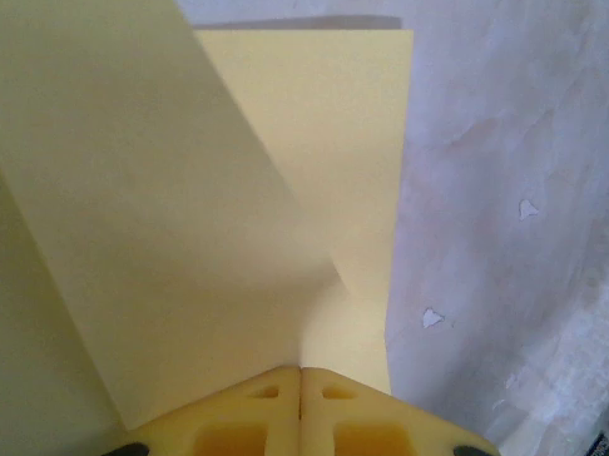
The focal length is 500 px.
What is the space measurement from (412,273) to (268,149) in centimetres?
5.6

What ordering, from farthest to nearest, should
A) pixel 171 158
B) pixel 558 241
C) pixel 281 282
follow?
pixel 558 241
pixel 281 282
pixel 171 158

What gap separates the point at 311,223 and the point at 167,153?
0.100 ft

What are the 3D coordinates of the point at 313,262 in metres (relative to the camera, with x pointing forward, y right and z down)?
(0.087, 0.002, 0.006)

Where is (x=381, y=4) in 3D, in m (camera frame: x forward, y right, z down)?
(0.083, 0.013, -0.038)

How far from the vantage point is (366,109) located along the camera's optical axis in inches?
3.35

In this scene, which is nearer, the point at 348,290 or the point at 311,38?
the point at 311,38

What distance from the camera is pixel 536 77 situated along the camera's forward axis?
0.132m

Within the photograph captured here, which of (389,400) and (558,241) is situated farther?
(558,241)

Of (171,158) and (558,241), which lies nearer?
(171,158)

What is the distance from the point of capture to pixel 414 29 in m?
0.091

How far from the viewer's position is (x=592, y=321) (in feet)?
0.834

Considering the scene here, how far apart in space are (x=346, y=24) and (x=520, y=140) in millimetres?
79

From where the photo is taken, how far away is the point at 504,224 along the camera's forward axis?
144mm

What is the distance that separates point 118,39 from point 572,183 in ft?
0.553

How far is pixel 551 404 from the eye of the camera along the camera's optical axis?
24.2 cm

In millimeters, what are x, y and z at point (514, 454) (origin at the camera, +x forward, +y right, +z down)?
(220, 92, 100)

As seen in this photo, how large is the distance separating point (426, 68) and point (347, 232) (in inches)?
1.44

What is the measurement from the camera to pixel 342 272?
0.309 feet

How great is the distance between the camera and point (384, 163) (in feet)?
0.306

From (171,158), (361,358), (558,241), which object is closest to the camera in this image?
(171,158)

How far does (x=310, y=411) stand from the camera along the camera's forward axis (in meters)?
0.075

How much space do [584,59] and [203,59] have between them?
0.139 m
